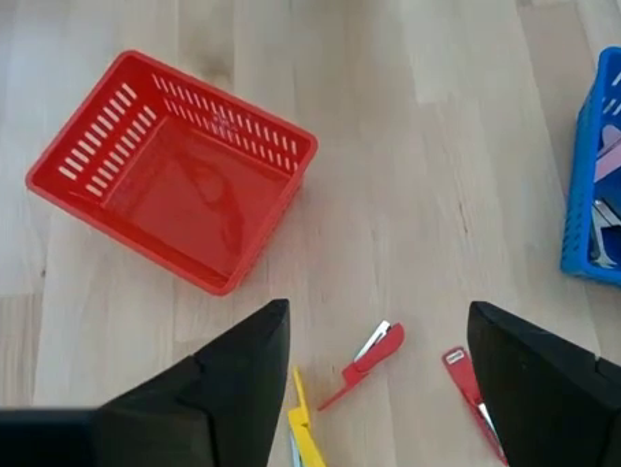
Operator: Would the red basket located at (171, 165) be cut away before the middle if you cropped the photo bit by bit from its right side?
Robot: No.
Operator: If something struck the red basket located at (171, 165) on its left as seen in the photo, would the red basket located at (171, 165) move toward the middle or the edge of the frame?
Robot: The middle.
